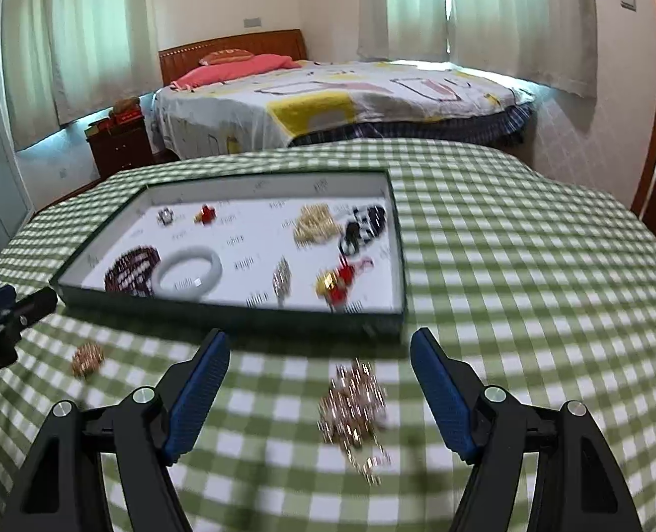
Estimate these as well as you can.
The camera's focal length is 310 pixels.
[INFO] the point at <440, 300> z distance from camera: 8.8 inches
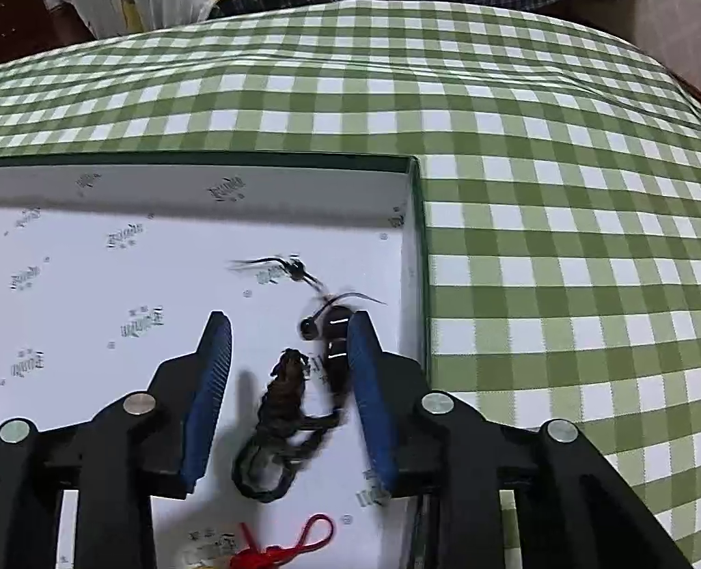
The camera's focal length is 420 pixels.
[INFO] the point at <343, 280> z distance from camera: 6.4 inches
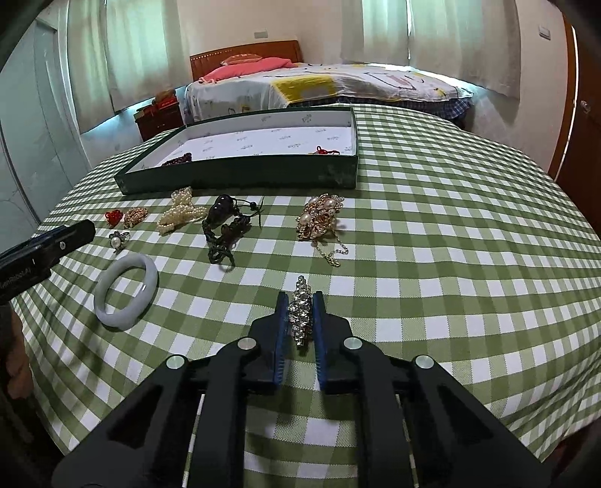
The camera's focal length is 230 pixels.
[INFO] the point at <146, 109> z distance from camera: 61.2 inches
